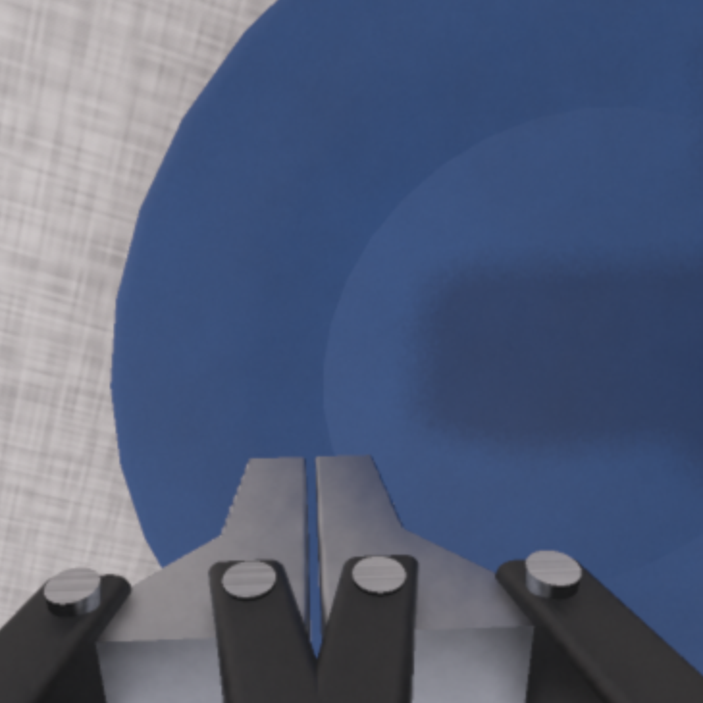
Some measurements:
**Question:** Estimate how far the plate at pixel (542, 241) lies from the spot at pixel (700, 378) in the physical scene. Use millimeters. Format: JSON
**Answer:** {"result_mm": 65}

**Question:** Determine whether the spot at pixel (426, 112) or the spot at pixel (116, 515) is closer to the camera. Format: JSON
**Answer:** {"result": "spot at pixel (426, 112)"}

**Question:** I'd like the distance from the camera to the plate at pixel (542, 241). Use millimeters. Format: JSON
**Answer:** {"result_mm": 189}

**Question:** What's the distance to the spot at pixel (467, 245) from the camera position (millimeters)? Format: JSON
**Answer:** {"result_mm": 187}

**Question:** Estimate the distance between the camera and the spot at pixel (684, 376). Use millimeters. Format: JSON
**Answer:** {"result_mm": 208}

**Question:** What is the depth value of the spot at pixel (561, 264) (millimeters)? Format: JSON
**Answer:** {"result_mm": 192}

